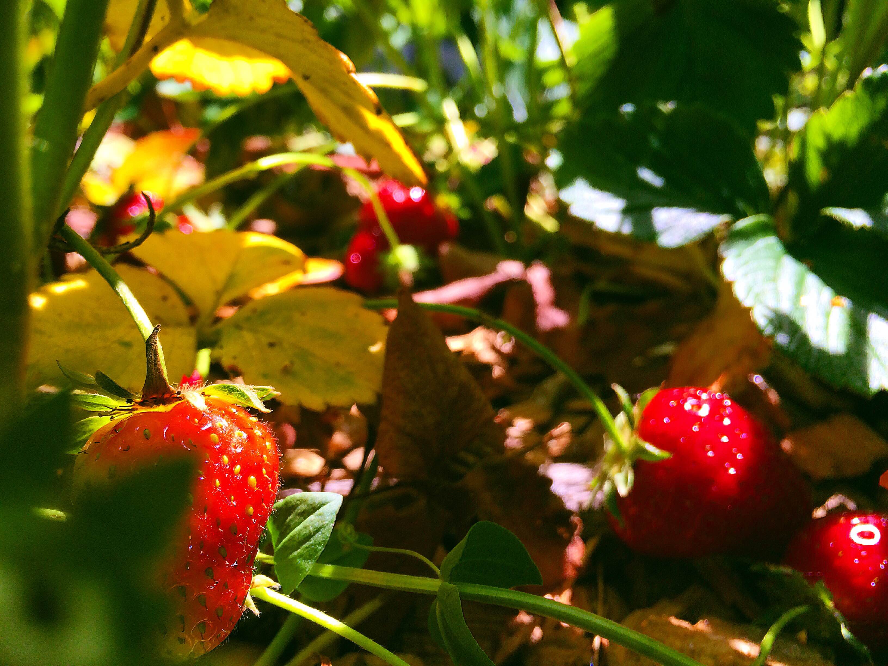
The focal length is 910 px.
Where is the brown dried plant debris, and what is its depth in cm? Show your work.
Position in the image: (430, 403)
Opposite edges: (403, 291), (447, 480)
Size in the image = √((447 - 403)² + (480 - 291)²) = 194 px
True size ≈ 3.3 cm
Depth = focal length · true size / size in the image = 910 · 3.3 / 194 = 15.5 cm
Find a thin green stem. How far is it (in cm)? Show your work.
Position in the image: (527, 343)
Opposite edges: (367, 300), (622, 439)
Size in the image = √((622 - 367)² + (439 - 300)²) = 290 px
True size ≈ 4.9 cm
Depth = focal length · true size / size in the image = 910 · 4.9 / 290 = 15.4 cm
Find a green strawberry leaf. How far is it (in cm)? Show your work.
Position in the image: (660, 174)
Opposite edges: (560, 167), (766, 185)
Size in the image = √((766 - 560)² + (185 - 167)²) = 207 px
True size ≈ 4.1 cm
Depth = focal length · true size / size in the image = 910 · 4.1 / 207 = 18.0 cm
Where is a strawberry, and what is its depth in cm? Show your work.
Position in the image: (214, 500)
Opposite edges: (163, 372), (225, 636)
Size in the image = √((225 - 163)² + (636 - 372)²) = 271 px
True size ≈ 3.4 cm
Depth = focal length · true size / size in the image = 910 · 3.4 / 271 = 11.4 cm
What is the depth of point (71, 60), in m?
0.11
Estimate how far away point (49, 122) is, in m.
0.11
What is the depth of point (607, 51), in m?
0.21
